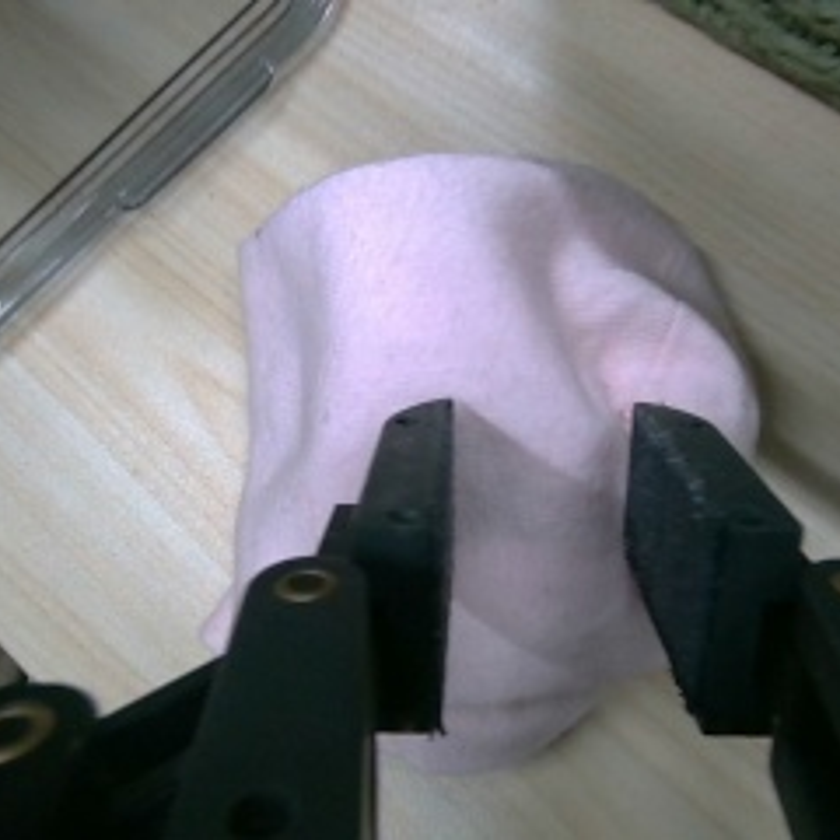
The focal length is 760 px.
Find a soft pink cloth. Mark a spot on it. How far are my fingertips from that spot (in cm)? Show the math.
Where the fingertips would meet: pixel (537, 477), depth ~ 11.2 cm
Soft pink cloth: pixel (481, 281), depth ~ 9.0 cm
Ahead = object depth - fingertip depth = 9.0 - 11.2 = -2.2 cm
Right of the fingertips ~ -0.8 cm
Down from the fingertips ~ -2.5 cm
Distance = sqrt(ahead**2 + right**2 + down**2) = sqrt((-2.2)**2 + (-0.8)**2 + (-2.5)**2) = 3.4 cm
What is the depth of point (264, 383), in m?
0.113
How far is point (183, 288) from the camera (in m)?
0.154
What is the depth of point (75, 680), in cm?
14.6
